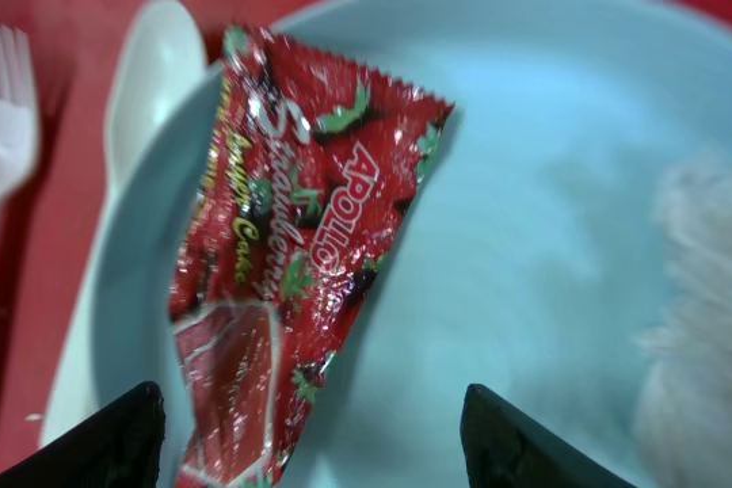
[request] To center the plate near 597,86 on the gripper's axis, what sideways and vertical motion is required? (Unit: centimeters) Don't use digits.
[reply] Six centimetres right, six centimetres up.
[request] Is the white fork near 7,144 to the gripper's left or to its right?
[reply] Left.
[request] How much should the hand move up or down, in its own frame, to line up with the white fork near 7,144? (Unit: centimeters) Don't use digits.
[reply] Four centimetres up.
[request] If the gripper moves 5 centimetres in the direction it points, is it still short of the white fork near 7,144, or not? Yes or no?
[reply] Yes.
[request] How far in front of the end effector tip, along its axis, is the plate near 597,86? (Unit: centimeters) Don't use digits.
[reply] Three centimetres.
